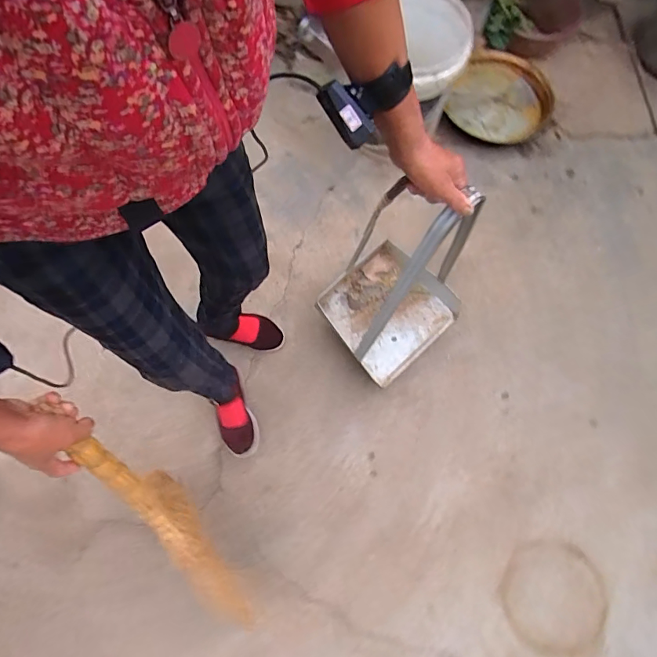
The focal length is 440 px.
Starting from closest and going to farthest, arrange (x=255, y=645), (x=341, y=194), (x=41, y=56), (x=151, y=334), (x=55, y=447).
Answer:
(x=41, y=56) < (x=55, y=447) < (x=151, y=334) < (x=255, y=645) < (x=341, y=194)

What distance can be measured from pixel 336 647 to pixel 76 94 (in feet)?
3.79

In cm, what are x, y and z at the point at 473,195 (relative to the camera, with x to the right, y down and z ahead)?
(18.8, -17.2, 56.6)

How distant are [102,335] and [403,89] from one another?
18.32 inches

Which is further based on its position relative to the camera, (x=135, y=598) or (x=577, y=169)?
(x=577, y=169)

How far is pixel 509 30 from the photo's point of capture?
4.853ft

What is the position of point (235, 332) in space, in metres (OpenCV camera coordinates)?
(-0.245, 0.011, 1.154)

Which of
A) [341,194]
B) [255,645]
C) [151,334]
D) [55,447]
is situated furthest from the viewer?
[341,194]

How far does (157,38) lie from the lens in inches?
7.76

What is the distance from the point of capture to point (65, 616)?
101.8 centimetres

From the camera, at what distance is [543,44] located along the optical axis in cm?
156.5

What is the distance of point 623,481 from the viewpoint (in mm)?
1108

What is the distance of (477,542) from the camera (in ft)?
3.50

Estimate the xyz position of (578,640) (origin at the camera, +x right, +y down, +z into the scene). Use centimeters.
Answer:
(57.5, 71.9, 100.8)

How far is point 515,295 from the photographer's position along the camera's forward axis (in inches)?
49.19

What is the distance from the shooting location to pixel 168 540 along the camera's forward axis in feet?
2.46

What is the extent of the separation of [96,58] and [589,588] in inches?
52.55

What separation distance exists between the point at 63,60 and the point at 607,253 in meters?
1.49

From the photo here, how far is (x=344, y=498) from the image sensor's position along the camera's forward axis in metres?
1.09

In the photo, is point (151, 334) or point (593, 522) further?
point (593, 522)

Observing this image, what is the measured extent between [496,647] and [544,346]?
751 millimetres

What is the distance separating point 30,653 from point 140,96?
1.27 metres

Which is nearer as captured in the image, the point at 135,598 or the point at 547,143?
the point at 135,598
